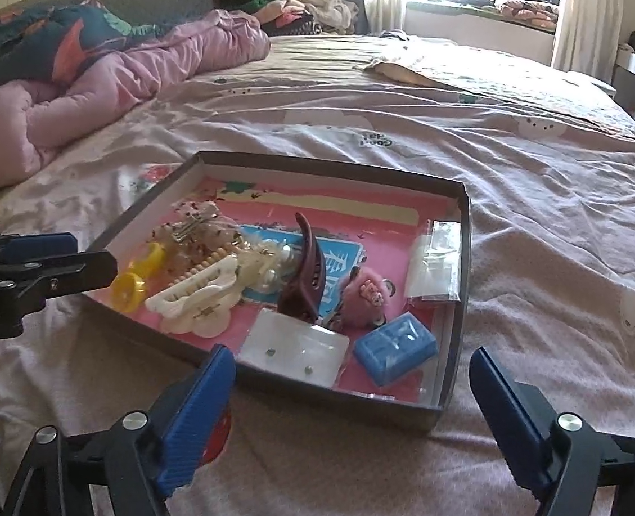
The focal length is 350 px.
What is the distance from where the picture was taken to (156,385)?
0.669 ft

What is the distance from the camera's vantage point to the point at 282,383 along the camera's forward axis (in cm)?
17.0

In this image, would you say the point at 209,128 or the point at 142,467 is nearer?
the point at 142,467

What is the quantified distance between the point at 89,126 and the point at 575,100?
51.25 inches

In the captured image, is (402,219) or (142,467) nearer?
(142,467)

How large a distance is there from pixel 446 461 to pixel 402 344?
7.4cm

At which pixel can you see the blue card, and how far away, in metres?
(338, 261), 0.280 metres

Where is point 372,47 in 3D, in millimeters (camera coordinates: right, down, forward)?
(205, -861, 1211)

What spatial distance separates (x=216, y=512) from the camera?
14.1cm

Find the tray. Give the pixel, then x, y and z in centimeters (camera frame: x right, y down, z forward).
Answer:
(459, 285), at (9.6, 1.8, 22.1)

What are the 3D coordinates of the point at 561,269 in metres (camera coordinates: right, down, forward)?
(0.199, 0.010, 0.233)

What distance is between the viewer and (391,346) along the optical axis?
19.1 cm

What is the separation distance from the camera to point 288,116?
21.30 inches

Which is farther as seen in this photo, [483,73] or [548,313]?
[483,73]

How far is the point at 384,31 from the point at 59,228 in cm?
244.2

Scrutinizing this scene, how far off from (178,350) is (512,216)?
1.039ft

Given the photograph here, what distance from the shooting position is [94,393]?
19.5 cm

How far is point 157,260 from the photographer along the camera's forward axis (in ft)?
0.88

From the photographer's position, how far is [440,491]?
0.14 m
